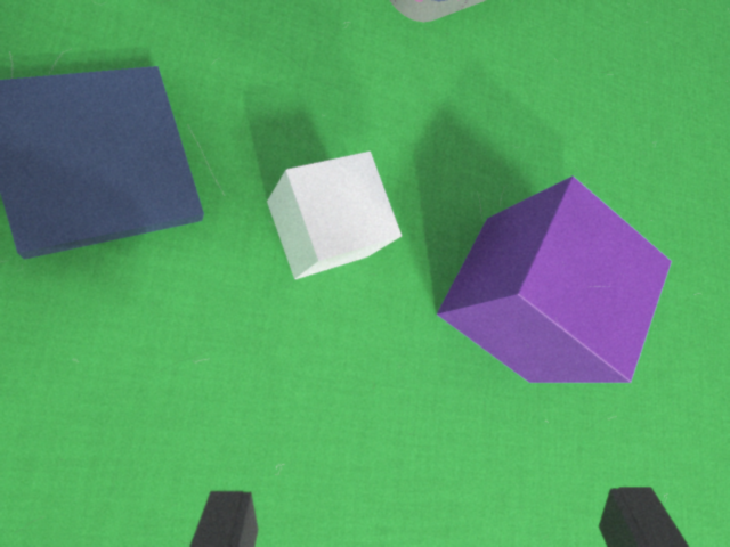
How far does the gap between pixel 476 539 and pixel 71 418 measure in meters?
0.137

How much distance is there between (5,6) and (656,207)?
27.3 centimetres

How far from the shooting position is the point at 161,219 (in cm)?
15.3

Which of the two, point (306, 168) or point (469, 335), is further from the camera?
point (469, 335)

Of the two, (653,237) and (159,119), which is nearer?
(159,119)

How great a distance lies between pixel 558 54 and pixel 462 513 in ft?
0.685

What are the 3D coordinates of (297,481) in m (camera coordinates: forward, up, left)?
(0.160, -0.066, 0.021)

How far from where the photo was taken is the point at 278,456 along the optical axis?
160 mm

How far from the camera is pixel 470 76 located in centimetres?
22.0

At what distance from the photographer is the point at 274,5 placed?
19.1 cm

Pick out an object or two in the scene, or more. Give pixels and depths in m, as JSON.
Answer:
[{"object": "tile", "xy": [91, 160], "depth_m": 0.149}, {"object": "block", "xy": [332, 213], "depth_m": 0.151}]

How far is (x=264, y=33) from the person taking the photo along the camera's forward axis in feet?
0.614

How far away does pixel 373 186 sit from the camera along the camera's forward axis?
0.159 meters

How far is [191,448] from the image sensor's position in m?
0.151

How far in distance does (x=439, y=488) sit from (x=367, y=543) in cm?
3.1

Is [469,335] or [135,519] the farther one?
[469,335]

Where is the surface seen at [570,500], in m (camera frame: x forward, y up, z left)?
(0.196, -0.088, -0.080)

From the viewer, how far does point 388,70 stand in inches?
8.06
